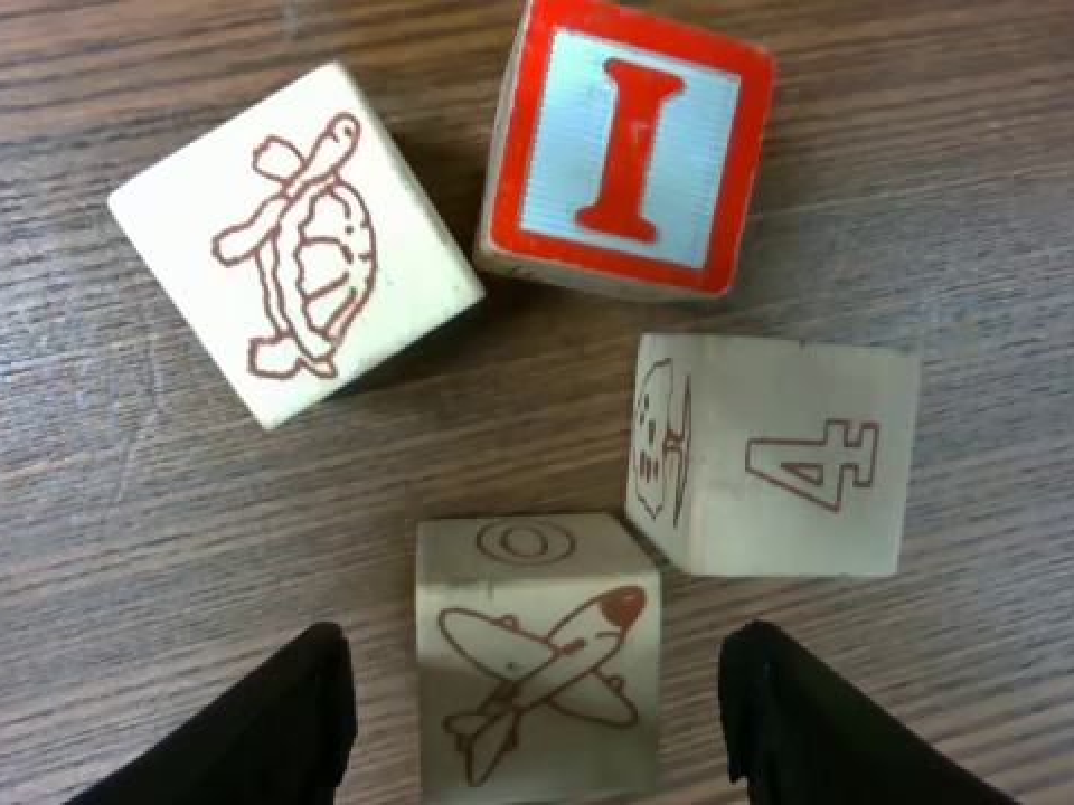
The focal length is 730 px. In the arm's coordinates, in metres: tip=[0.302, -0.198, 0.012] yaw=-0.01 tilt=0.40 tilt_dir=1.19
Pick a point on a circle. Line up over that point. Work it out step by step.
Circle: at (520, 544)
Spot straight below the gripper: (543, 661)
Offset right in the picture: about -0.002 m
Offset up in the picture: about 0.013 m
Picture right, in the arm's axes = (cos(yaw), sin(yaw)) = (cos(-0.01), sin(-0.01)) = (1.000, -0.010)
Picture up, in the arm's axes = (-sin(yaw), cos(yaw)) = (0.010, 1.000)
Move = offset right * picture right + offset up * picture up = -0.002 * (1.000, -0.010) + 0.013 * (0.010, 1.000) = (-0.002, 0.013) m
Goal = tip + move = (0.302, -0.198) + (-0.002, 0.013) = (0.300, -0.185) m
Distance to move = sqrt((-0.002)^2 + 0.013^2) = 0.013 m
Lined up before the move (within 0.02 m)? 0.013 < 0.02, so yes
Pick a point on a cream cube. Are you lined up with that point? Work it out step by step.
Cream cube: at (775, 421)
Spot straight below the gripper: (543, 661)
Offset right in the picture: about 0.028 m
Offset up in the picture: about 0.032 m
Picture right, in the arm's axes = (cos(yaw), sin(yaw)) = (cos(-0.01), sin(-0.01)) = (1.000, -0.010)
Picture up, in the arm's axes = (-sin(yaw), cos(yaw)) = (0.010, 1.000)
Move = offset right * picture right + offset up * picture up = 0.028 * (1.000, -0.010) + 0.032 * (0.010, 1.000) = (0.028, 0.032) m
Goal = tip + move = (0.302, -0.198) + (0.028, 0.032) = (0.330, -0.166) m
Distance to move = sqrt(0.028^2 + 0.032^2) = 0.043 m
Lined up (within 0.02 m)? 0.043 >= 0.02, so no
